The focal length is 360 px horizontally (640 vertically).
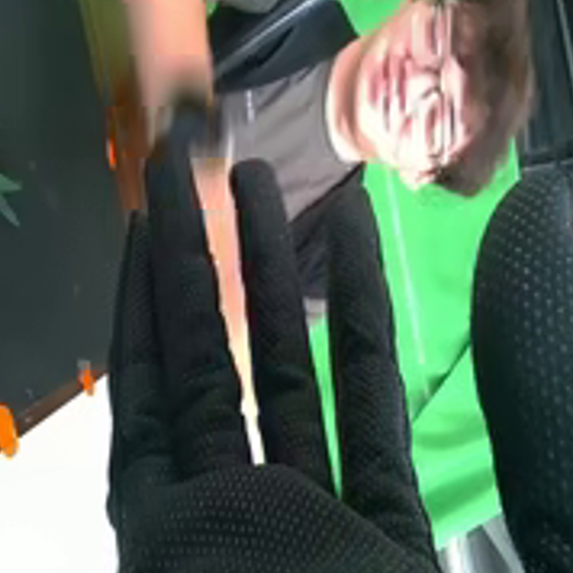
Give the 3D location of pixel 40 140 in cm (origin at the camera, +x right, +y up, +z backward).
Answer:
(-20.0, 6.7, -28.2)

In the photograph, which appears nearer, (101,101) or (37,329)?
(37,329)

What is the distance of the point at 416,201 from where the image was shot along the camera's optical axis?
4.876ft

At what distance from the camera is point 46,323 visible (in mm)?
251

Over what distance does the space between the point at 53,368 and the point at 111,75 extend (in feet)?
0.887

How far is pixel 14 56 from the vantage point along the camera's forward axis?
10.49 inches

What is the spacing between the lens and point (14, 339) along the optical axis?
8.62 inches

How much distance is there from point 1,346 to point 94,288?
120 millimetres

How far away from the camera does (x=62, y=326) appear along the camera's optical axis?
0.883 feet

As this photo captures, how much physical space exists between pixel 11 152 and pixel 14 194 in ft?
0.060

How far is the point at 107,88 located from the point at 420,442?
4.373 ft

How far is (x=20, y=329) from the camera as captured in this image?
0.226m

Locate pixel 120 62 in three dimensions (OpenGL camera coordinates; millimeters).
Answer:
(-222, 169, -477)

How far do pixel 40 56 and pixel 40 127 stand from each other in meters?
0.043

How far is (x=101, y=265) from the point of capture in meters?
0.346

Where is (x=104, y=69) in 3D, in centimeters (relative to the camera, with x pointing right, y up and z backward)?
(-22.0, 14.7, -42.8)

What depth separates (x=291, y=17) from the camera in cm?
56.7

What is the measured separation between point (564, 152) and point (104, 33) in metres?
2.414

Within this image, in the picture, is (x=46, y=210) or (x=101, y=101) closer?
(x=46, y=210)

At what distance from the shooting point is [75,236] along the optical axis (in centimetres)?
30.9

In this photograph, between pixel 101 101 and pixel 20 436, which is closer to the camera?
pixel 20 436
